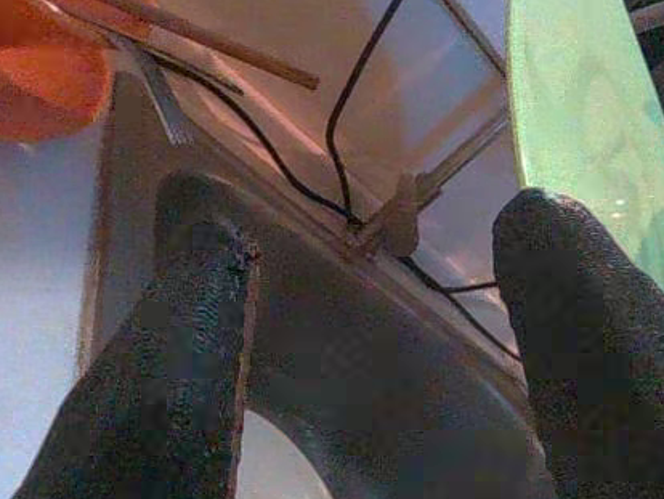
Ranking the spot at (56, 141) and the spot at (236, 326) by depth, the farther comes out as the spot at (56, 141).
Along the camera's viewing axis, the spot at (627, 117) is 299 millimeters out.
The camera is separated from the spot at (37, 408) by 179 millimeters.
